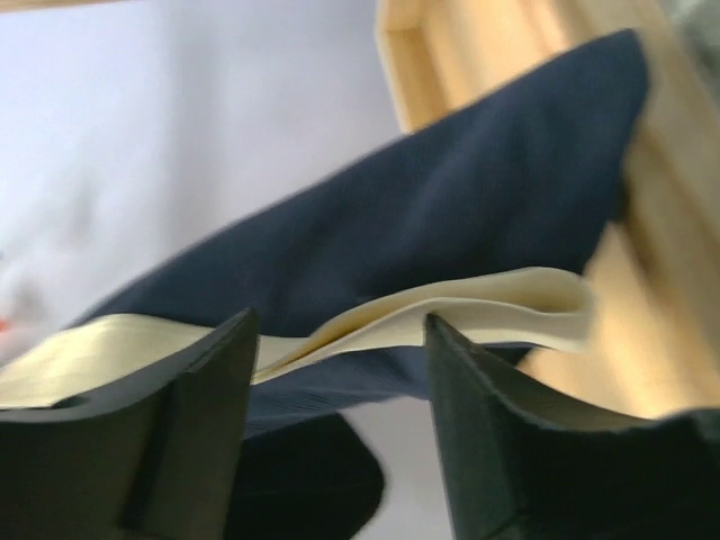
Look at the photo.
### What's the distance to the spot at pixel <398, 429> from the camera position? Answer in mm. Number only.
398

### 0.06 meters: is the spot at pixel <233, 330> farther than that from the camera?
yes

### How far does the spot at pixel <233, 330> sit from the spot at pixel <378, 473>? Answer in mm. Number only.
187

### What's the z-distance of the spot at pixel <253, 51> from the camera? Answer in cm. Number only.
56.4

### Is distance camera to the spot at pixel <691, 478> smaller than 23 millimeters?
no

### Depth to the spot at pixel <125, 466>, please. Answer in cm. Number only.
6.7

